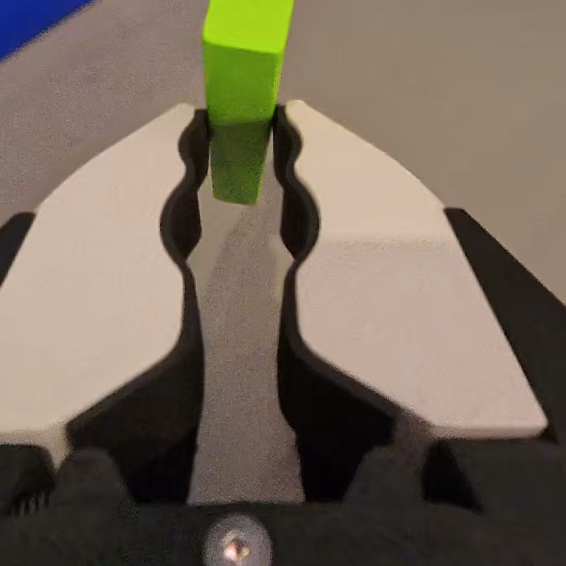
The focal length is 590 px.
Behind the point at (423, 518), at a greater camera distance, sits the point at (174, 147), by 4.7cm.
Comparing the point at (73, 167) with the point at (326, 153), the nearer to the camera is the point at (326, 153).
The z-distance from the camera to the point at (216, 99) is 11.3cm.
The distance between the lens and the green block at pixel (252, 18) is 9.3cm.
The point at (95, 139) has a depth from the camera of 26.6cm.
